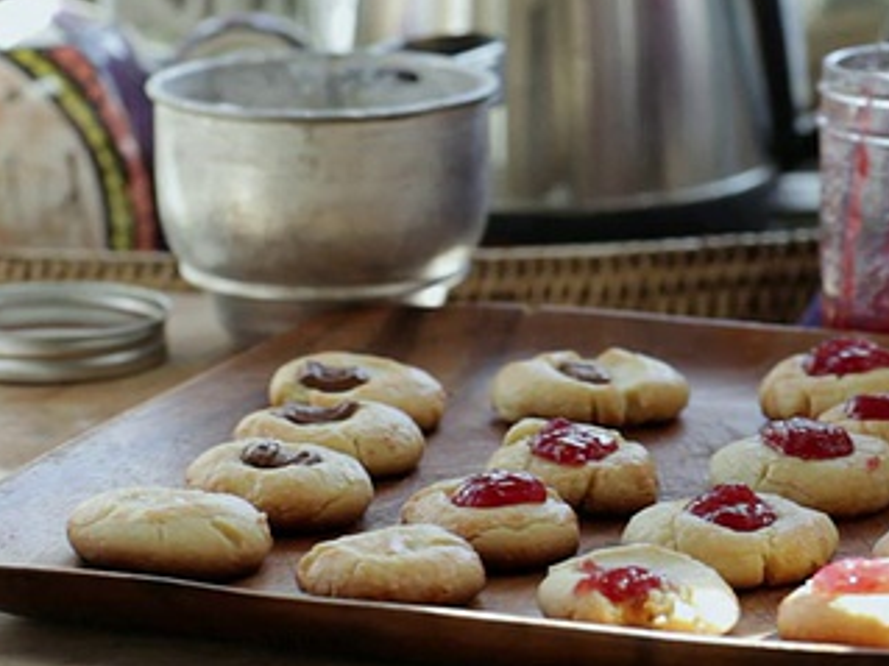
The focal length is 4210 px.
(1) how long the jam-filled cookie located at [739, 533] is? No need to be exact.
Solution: 6 cm.
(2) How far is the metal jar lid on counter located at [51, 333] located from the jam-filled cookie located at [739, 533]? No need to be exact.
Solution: 36 cm.
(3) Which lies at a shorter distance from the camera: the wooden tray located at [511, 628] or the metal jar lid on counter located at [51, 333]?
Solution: The wooden tray.
